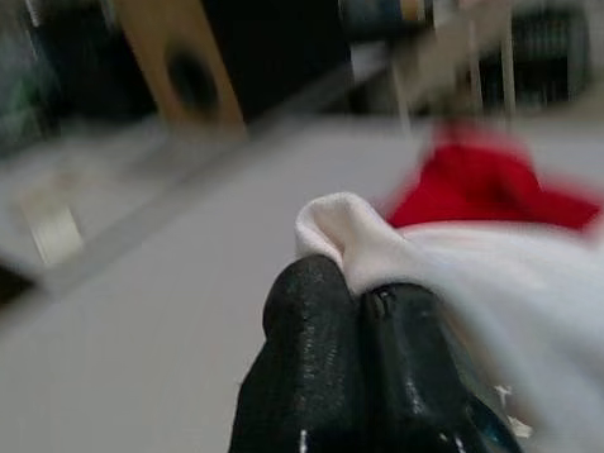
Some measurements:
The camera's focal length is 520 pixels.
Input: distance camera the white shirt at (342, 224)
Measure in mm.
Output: About 96 millimeters
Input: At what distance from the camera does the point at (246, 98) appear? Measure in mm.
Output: About 786 millimeters
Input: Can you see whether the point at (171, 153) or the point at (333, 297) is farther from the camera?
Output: The point at (171, 153)
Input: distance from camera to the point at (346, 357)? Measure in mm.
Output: About 65 millimeters
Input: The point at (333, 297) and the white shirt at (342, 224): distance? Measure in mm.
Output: About 23 millimeters
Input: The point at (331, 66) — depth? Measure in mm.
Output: About 873 millimeters
